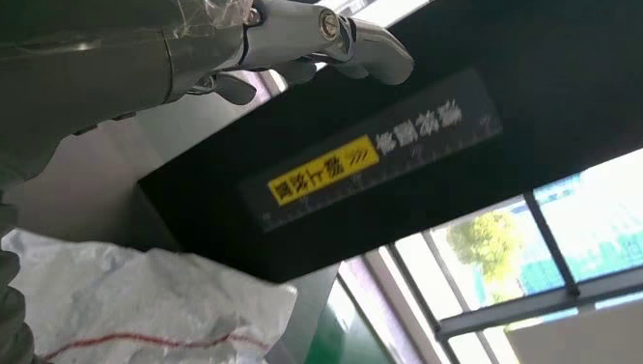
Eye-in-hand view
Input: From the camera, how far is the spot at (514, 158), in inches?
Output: about 10.6in
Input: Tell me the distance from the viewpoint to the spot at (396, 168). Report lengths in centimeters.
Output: about 29.0cm
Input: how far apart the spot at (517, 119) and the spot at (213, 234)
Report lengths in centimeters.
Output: about 24.0cm
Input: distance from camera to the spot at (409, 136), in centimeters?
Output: about 28.1cm
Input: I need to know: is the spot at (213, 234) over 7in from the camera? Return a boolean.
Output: true
